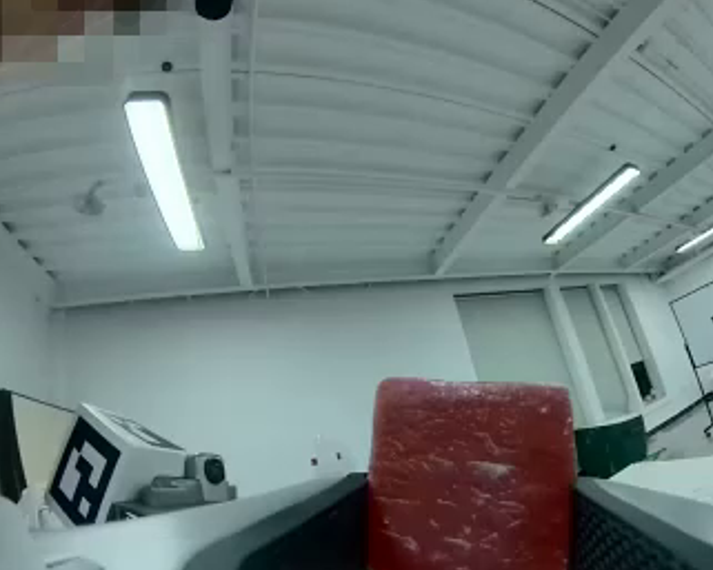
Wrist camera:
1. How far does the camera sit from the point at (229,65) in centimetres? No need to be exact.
It's about 161cm away.
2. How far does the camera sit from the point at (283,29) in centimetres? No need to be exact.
It's about 151cm away.
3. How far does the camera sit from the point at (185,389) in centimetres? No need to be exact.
It's about 305cm away.
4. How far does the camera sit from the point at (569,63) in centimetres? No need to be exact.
It's about 161cm away.
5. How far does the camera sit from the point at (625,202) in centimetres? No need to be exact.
It's about 301cm away.
